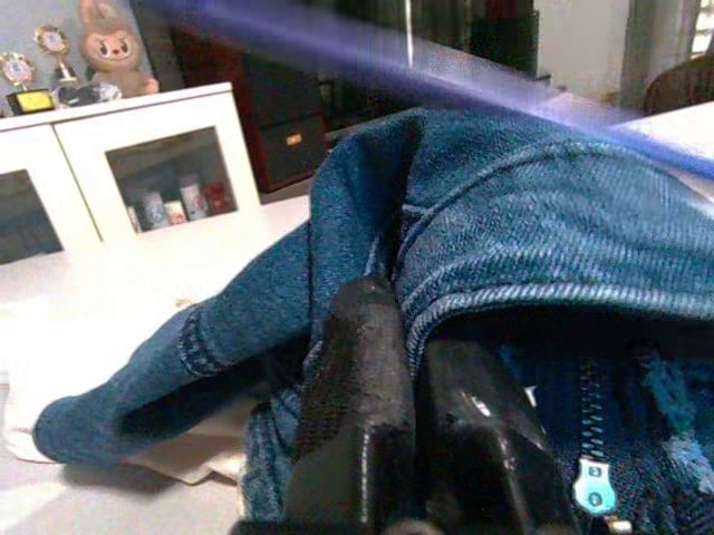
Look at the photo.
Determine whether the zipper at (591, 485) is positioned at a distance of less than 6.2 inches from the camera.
Yep
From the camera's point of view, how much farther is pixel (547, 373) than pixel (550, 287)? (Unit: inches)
by 1.2 inches
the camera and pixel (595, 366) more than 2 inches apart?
Yep
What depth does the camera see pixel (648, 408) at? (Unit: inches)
It's 3.7 inches away.
